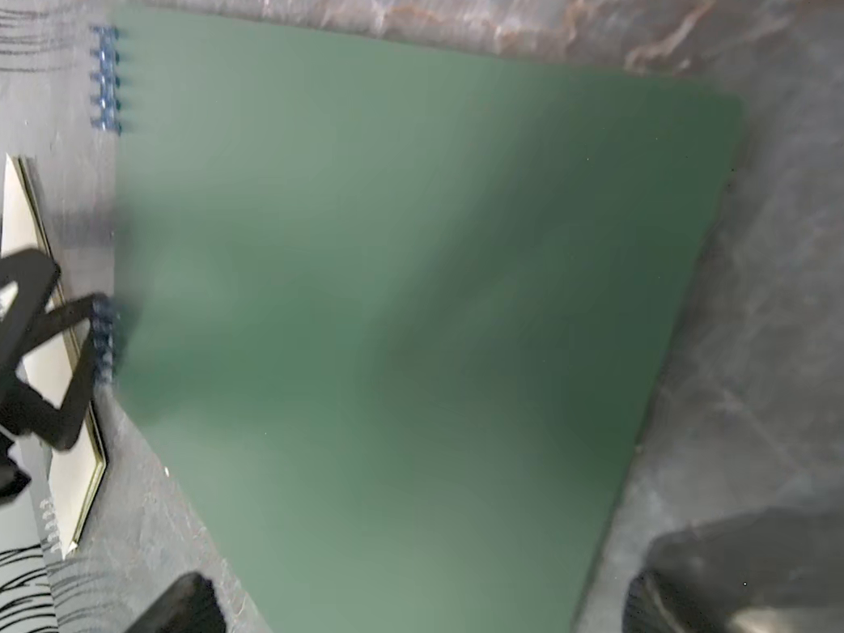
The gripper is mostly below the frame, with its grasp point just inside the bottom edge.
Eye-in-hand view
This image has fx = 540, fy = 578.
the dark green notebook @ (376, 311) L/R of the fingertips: Left
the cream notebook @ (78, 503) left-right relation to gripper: Left
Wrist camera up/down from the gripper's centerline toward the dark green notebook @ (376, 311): Up
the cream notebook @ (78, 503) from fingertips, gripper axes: 254 mm left; 218 mm down; 225 mm forward
